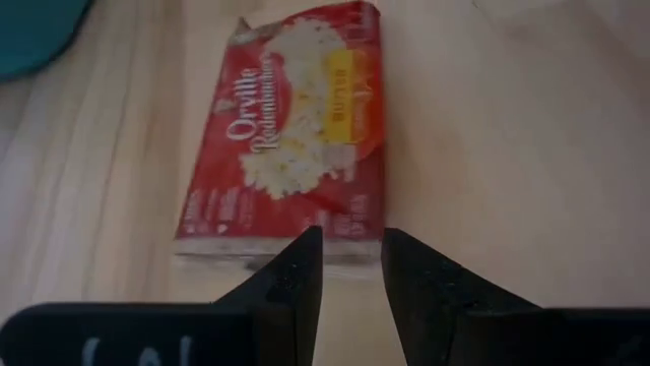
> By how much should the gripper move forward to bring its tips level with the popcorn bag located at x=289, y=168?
Roughly 2.3 in.
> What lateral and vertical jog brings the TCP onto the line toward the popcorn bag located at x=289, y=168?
1.1 in left, 0.3 in up.
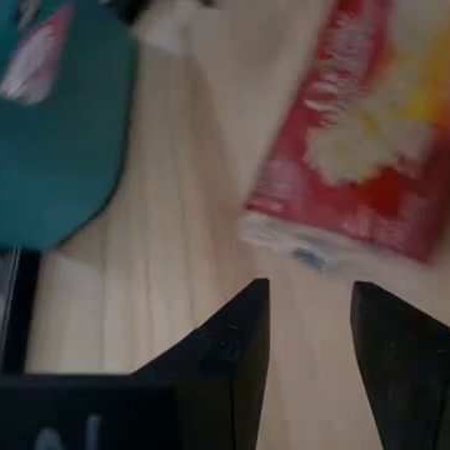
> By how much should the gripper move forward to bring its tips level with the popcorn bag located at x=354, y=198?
Roughly 2.1 in.
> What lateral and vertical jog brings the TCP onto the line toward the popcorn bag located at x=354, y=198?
0.7 in right, 0.5 in up.
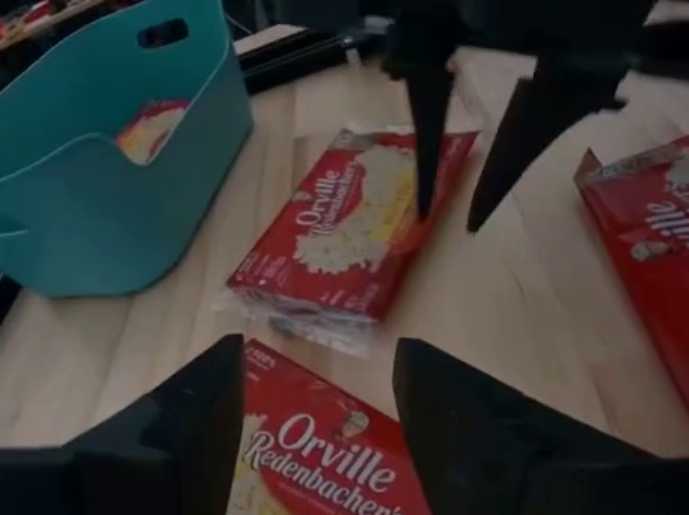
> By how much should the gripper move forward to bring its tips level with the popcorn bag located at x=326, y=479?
Roughly 2.2 in.
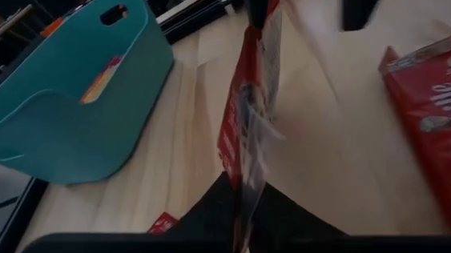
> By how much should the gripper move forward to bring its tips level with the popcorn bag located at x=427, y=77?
Roughly 2.8 in.
